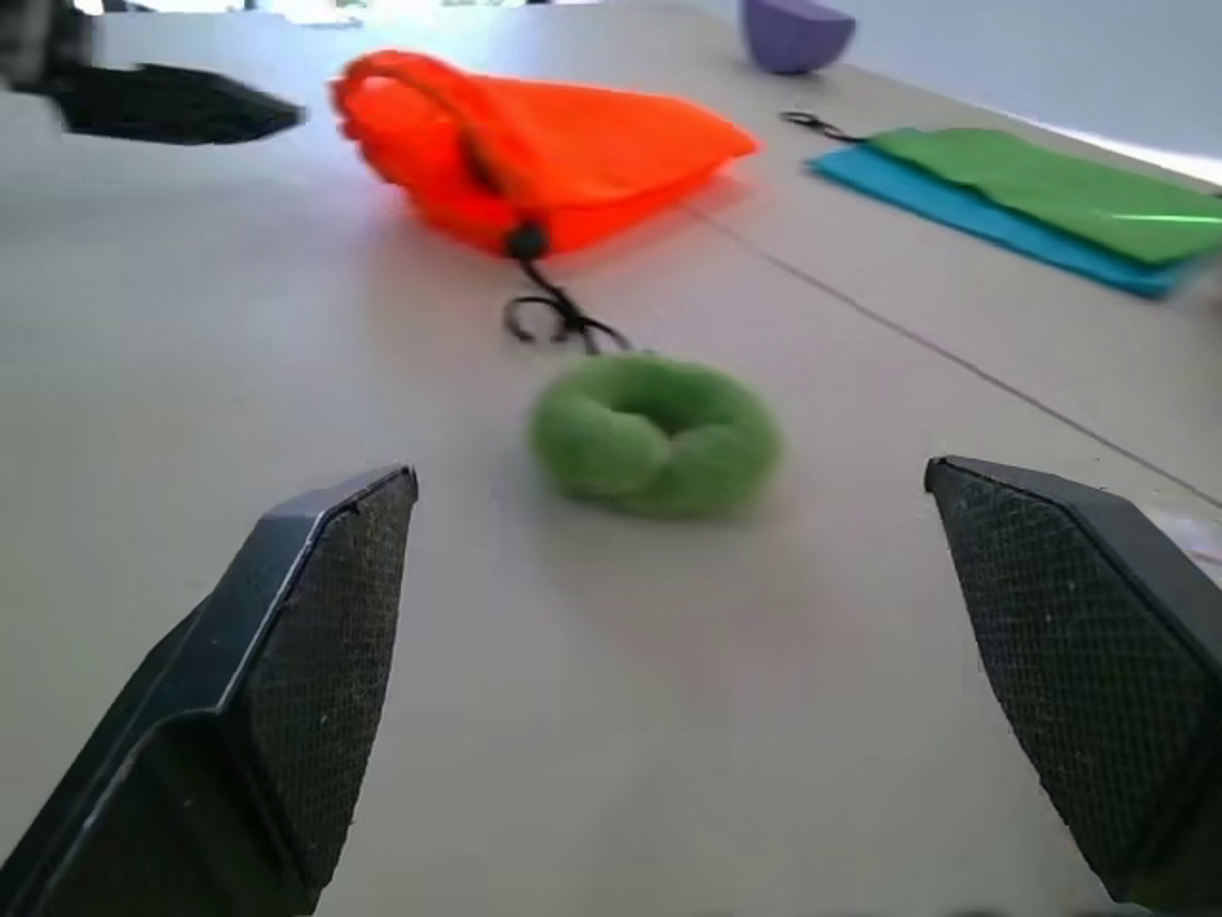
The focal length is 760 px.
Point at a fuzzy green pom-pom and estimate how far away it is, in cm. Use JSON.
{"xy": [642, 434], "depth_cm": 19.1}
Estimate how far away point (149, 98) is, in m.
0.283
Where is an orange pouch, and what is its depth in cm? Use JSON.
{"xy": [489, 153], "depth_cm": 30.1}
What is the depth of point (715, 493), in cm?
19.6
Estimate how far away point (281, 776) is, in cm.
6.1
